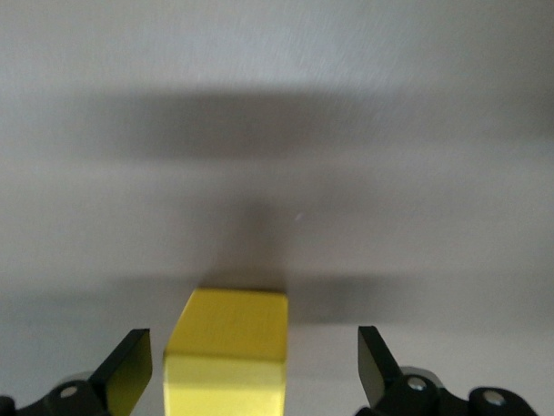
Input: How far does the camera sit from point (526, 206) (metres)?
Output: Approximately 0.171m.
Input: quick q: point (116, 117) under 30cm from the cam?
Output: yes
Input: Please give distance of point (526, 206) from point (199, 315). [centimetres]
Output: Somewhere around 16.7cm.
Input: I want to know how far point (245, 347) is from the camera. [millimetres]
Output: Point (245, 347) sits about 146mm away.
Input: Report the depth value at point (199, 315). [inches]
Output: The depth is 6.5in.
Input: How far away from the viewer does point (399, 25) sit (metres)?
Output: It's about 0.151m away.
